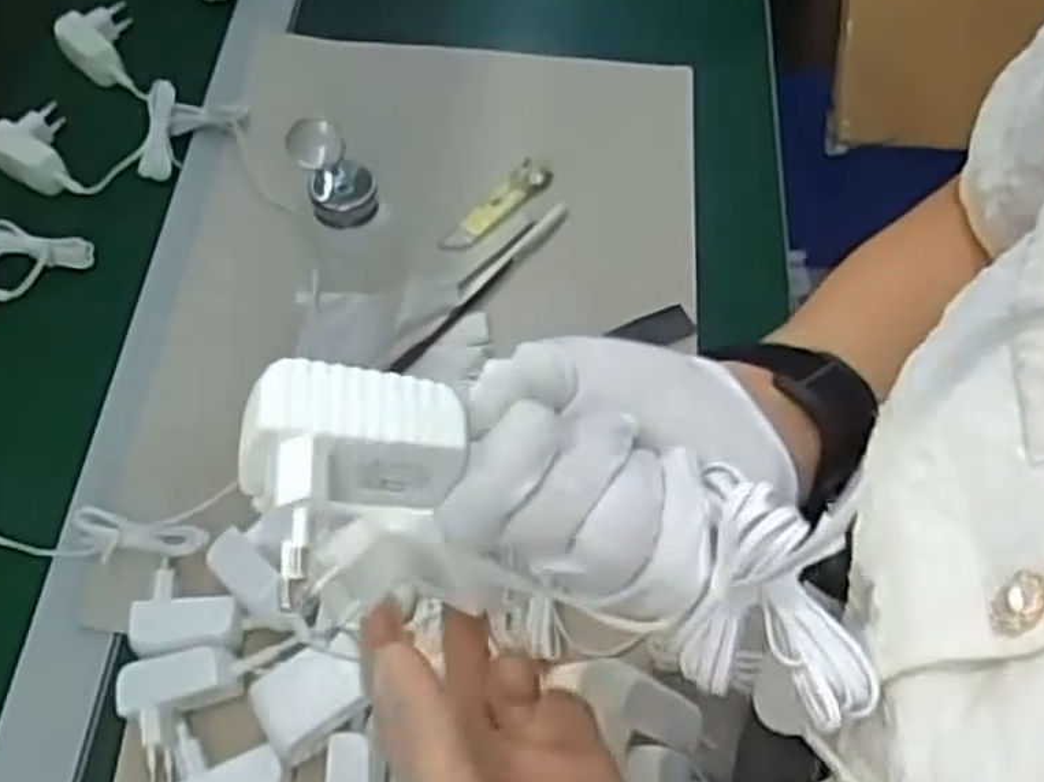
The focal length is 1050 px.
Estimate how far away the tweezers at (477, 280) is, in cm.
72.7
